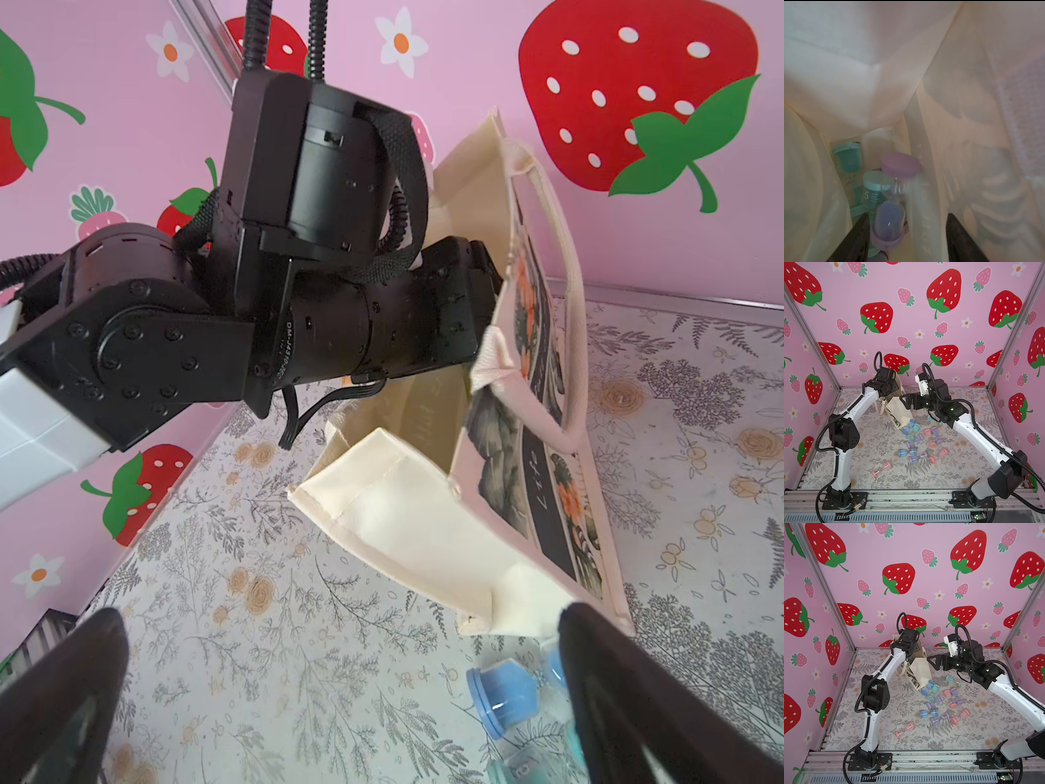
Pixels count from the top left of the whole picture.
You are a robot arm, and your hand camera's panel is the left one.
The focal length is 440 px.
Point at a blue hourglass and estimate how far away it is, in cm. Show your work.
Position in the image: (500, 692)
Endpoints: (475, 707), (538, 687)
Size in pixels = sqrt((538 - 475)**2 + (707 - 687)**2) = 66 px
Physical size ~ 5.1 cm
Distance = focal length * physical size / size in pixels = 440 * 5.1 / 66 = 34.0 cm
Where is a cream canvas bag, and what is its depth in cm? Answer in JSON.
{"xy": [406, 515], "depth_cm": 26.2}
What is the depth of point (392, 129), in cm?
15.1
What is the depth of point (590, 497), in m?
0.40
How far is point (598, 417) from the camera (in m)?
0.44
